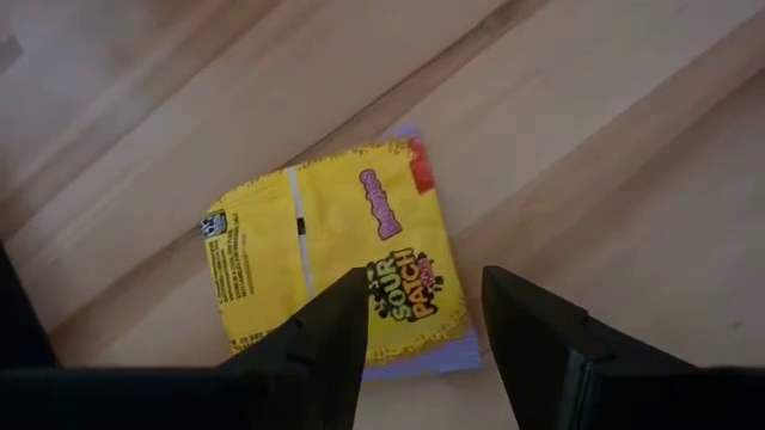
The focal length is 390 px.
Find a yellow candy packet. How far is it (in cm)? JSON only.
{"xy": [338, 214], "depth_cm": 12.9}
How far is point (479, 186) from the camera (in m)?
0.126
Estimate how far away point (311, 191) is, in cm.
13.2
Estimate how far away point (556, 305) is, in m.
0.079
